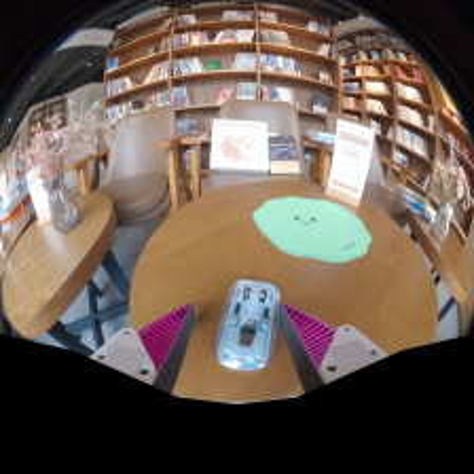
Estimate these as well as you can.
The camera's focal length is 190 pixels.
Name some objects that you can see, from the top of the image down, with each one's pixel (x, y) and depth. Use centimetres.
dark book: [320, 102]; 147.8 cm
dark book: [136, 106]; 143.4 cm
brown leather chair: [282, 119]; 87.7 cm
white framed picture: [235, 144]; 86.7 cm
dark book: [282, 149]; 86.9 cm
white sign stand: [354, 151]; 36.2 cm
brown leather chair: [144, 174]; 91.8 cm
brown leather chair: [377, 193]; 78.2 cm
green mouse pad: [326, 231]; 32.6 cm

